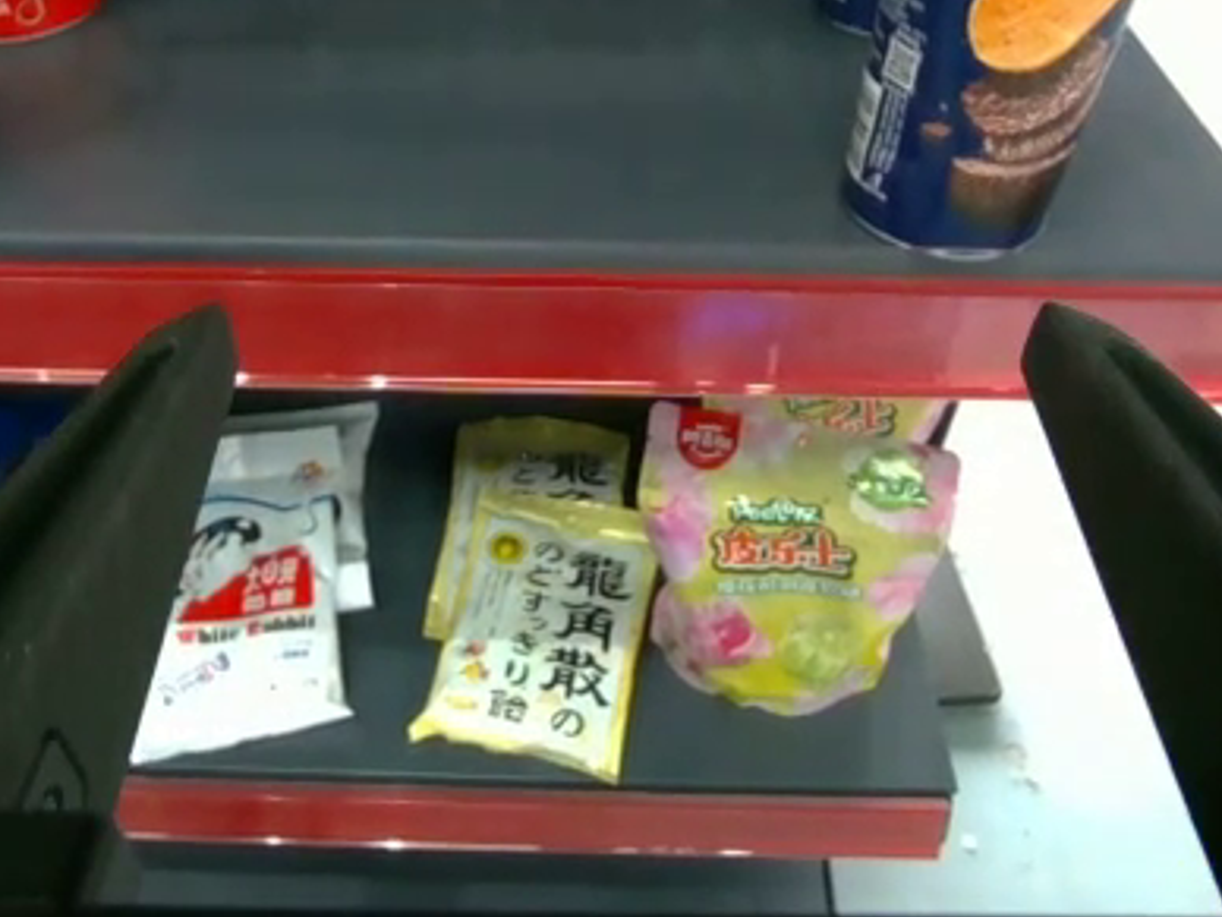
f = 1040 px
Q1. How far should the jaws open to grab the yellow packet at pixel column 530, row 694, in cm? Round it. Digits only.
A1. 12

Q2. How much distance separates the camera from the yellow packet at pixel column 530, row 694, in cm? Round it. Digits only.
A2. 67

